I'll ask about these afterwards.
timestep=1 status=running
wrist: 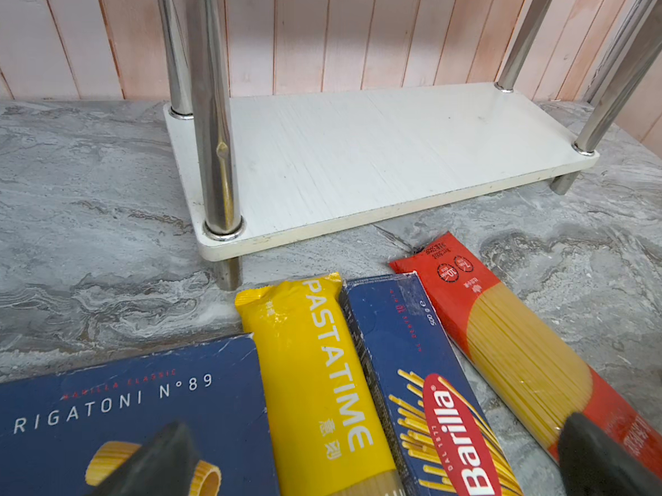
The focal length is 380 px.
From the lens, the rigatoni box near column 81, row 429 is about 18.2 centimetres away.
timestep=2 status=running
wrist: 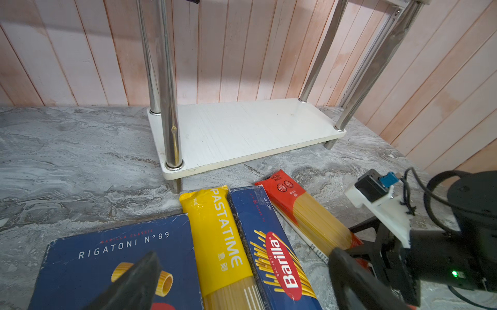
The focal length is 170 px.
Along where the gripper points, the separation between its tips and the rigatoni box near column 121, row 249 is 7.0 centimetres.
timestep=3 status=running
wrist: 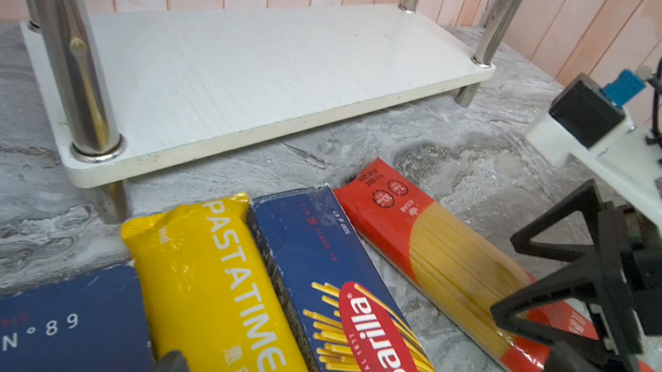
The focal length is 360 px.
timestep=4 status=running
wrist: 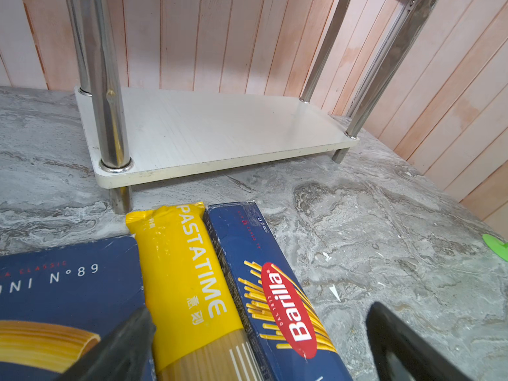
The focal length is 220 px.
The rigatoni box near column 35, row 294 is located 14.4 centimetres from the end effector's fingertips.
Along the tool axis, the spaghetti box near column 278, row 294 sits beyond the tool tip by 8.4 centimetres.
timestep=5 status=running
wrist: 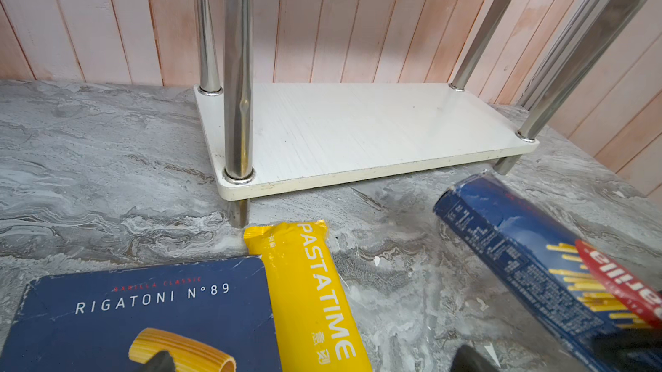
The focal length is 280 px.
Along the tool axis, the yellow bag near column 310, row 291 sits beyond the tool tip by 12.0 centimetres.
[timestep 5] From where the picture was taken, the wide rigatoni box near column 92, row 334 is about 15.9 centimetres away.
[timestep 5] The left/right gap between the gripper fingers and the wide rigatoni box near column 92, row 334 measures 12.3 centimetres to the left.
